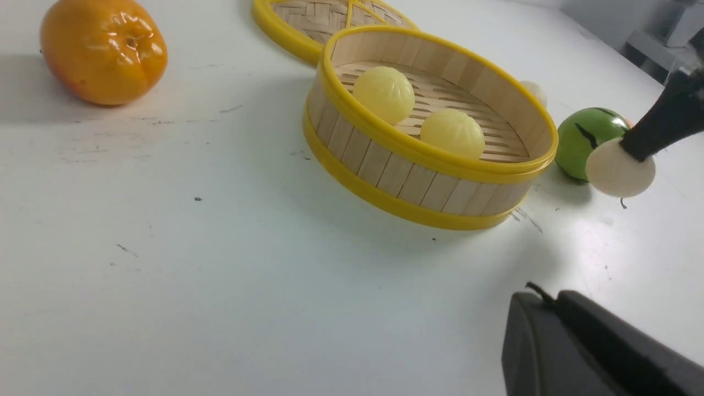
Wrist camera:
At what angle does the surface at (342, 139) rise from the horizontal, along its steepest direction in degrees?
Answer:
84°
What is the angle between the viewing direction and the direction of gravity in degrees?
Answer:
53°
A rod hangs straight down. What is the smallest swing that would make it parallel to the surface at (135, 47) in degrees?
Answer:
40°
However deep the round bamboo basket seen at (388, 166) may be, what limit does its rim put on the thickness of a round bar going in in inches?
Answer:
8.2 inches
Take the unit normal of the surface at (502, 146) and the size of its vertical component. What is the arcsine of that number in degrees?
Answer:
85°
